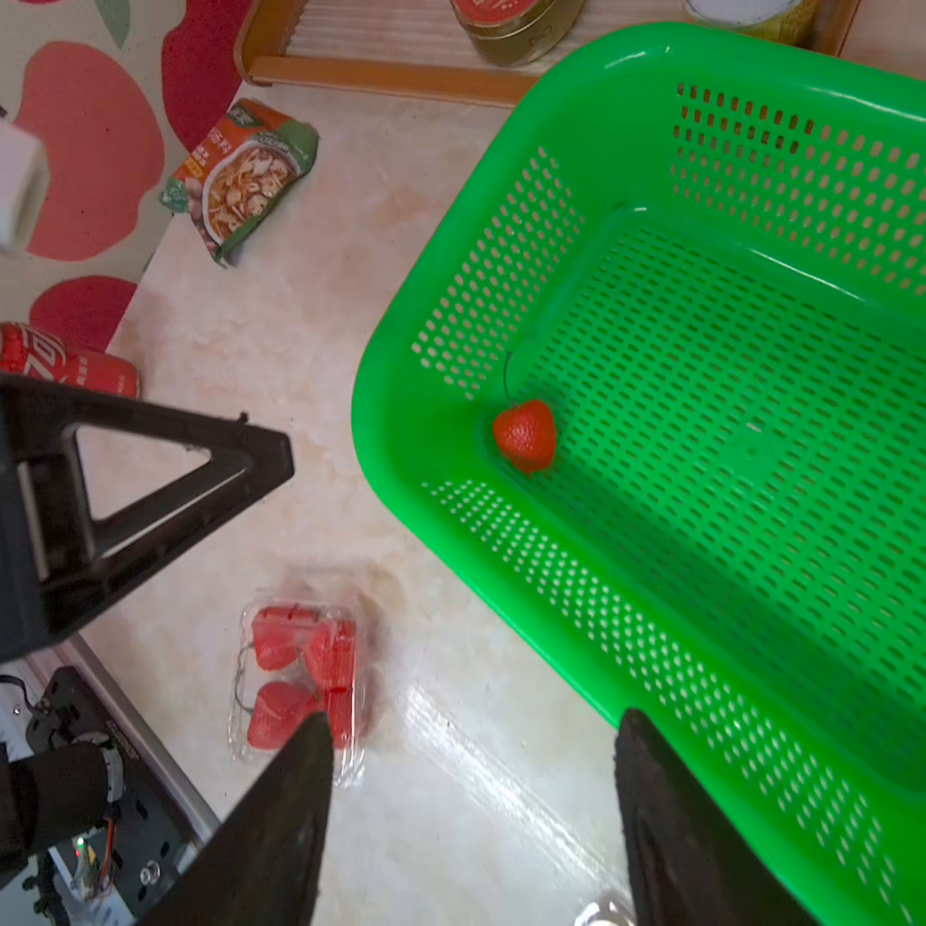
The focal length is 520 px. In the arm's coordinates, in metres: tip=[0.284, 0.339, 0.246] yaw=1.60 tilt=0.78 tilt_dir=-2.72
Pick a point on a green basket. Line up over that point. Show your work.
Green basket: pixel (837, 291)
Spot straight below the gripper: (580, 664)
Gap right in the image: about 0.137 m
Gap up in the image: about 0.182 m
Image right, in the arm's axes = (cos(yaw), sin(yaw)) = (cos(1.60), sin(1.60)) = (-0.029, 1.000)
Image up, in the arm's axes = (-sin(yaw), cos(yaw)) = (-1.000, -0.029)
Move = gap right * image right + gap up * image up = 0.137 * (-0.029, 1.000) + 0.182 * (-1.000, -0.029) = (-0.186, 0.132) m
New position = tip + move = (0.284, 0.339) + (-0.186, 0.132) = (0.098, 0.471) m
Length of the move = sqrt((-0.186)^2 + 0.132^2) = 0.228 m
Lined up before the move (within 0.02 m)? 0.228 >= 0.02, so no
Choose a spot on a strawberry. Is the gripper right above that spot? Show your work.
Strawberry: pixel (523, 429)
Spot straight below the gripper: (580, 664)
Gap right in the image: about -0.040 m
Gap up in the image: about 0.118 m
Image right, in the arm's axes = (cos(yaw), sin(yaw)) = (cos(1.60), sin(1.60)) = (-0.029, 1.000)
Image up, in the arm's axes = (-sin(yaw), cos(yaw)) = (-1.000, -0.029)
Move = gap right * image right + gap up * image up = -0.040 * (-0.029, 1.000) + 0.118 * (-1.000, -0.029) = (-0.117, -0.043) m
New position = tip + move = (0.284, 0.339) + (-0.117, -0.043) = (0.167, 0.296) m
Length of the move = sqrt((-0.117)^2 + (-0.043)^2) = 0.125 m
Lined up (within 0.02 m)? 0.125 >= 0.02, so no
